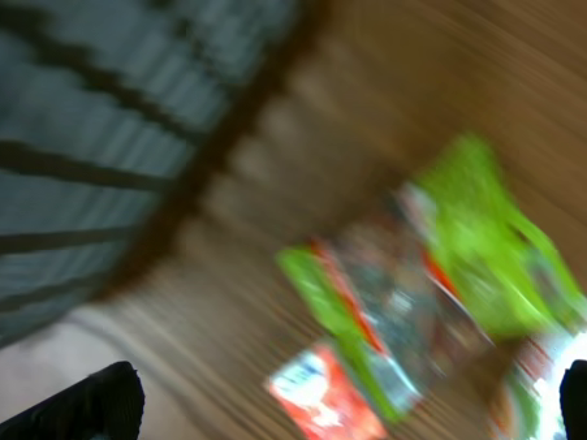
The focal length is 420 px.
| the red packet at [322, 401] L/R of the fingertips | left |
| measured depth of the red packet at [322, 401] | 11.1 inches |
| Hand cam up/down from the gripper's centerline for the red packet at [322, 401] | down |
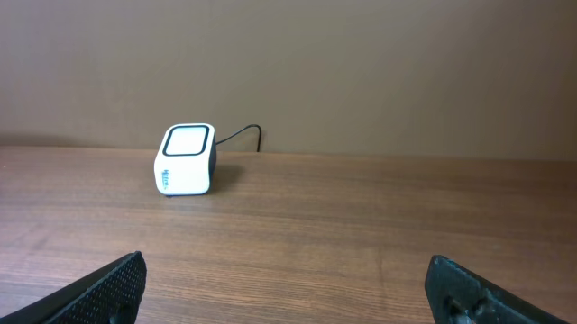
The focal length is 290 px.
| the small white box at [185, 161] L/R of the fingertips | left |
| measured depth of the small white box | 18.6 inches |
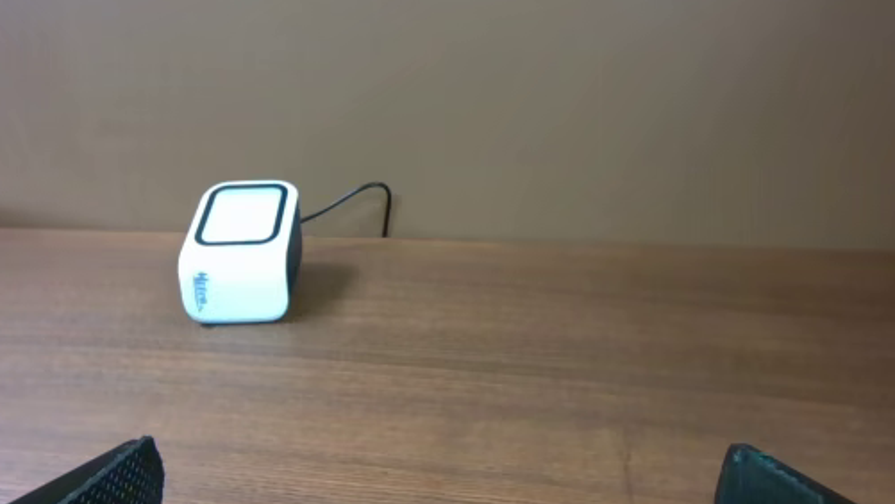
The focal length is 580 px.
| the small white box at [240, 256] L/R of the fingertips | left |
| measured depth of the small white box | 18.6 inches |
